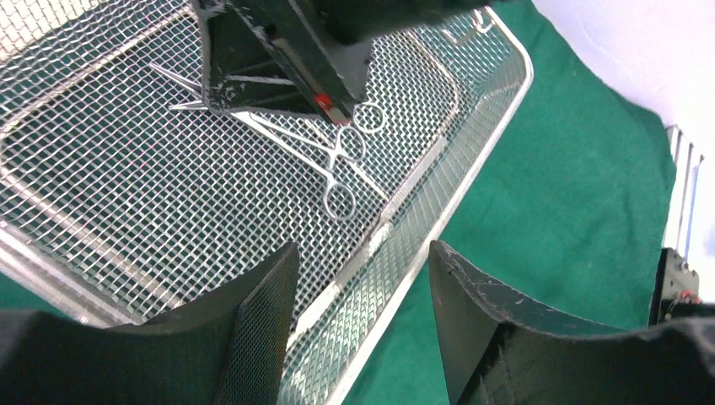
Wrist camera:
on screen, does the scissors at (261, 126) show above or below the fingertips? The scissors at (261, 126) appears above the fingertips in the picture.
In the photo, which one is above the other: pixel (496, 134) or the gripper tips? Pixel (496, 134) appears above the gripper tips in the photo.
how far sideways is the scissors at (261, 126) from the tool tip It's 75 millimeters left.
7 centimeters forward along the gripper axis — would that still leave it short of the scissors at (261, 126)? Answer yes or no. yes
